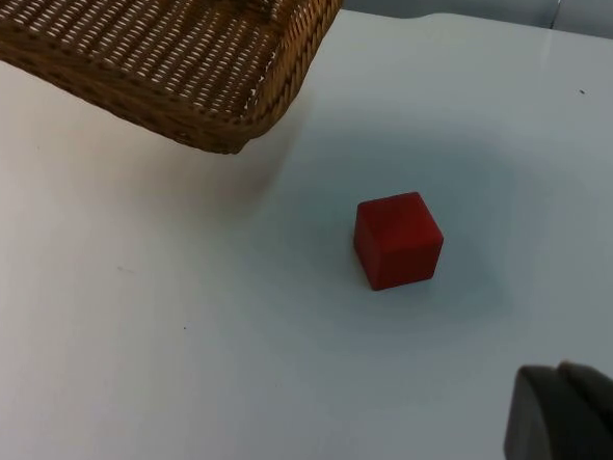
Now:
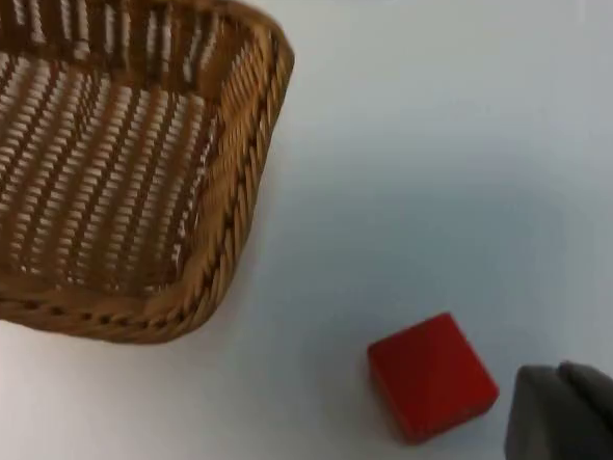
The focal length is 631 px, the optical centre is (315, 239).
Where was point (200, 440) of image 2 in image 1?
[219, 265]
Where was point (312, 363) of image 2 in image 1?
[309, 232]
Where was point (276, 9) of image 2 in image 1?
hidden
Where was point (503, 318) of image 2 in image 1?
[455, 224]
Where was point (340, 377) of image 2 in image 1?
[329, 242]
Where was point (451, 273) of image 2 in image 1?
[421, 194]
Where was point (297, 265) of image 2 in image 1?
[306, 174]
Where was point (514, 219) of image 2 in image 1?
[473, 170]
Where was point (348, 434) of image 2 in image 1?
[331, 275]
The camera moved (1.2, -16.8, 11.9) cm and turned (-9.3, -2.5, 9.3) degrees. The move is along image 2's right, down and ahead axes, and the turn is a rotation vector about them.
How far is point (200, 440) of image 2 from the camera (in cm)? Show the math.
Match in image 1: (219, 265)
Lens distortion: small
With the camera's turn undone = (219, 265) rotated by (9.3, 2.5, -9.3) degrees = (244, 176)
Disparity in y = 176 − 440 = -264 px
Pixels from centre = 176 − 239 = -63 px
Depth = (focal length × move down − pixels from centre × move ahead) ÷ disparity = (631 × (-16.8) − (-63) × 11.9) ÷ (-264) = (-10600.8 − (-749.7)) ÷ (-264) = -9851.1 ÷ (-264) = 37.3 cm
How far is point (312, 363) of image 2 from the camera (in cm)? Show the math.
Match in image 1: (309, 232)
Lens distortion: small
With the camera's turn undone = (309, 232) rotated by (9.3, 2.5, -9.3) degrees = (327, 128)
Disparity in y = 128 − 363 = -235 px
Pixels from centre = 128 − 239 = -111 px
Depth = (focal length × move down − pixels from centre × move ahead) ÷ disparity = (631 × (-16.8) − (-111) × 11.9) ÷ (-235) = (-10600.8 − (-1320.9)) ÷ (-235) = -9279.9 ÷ (-235) = 39.5 cm
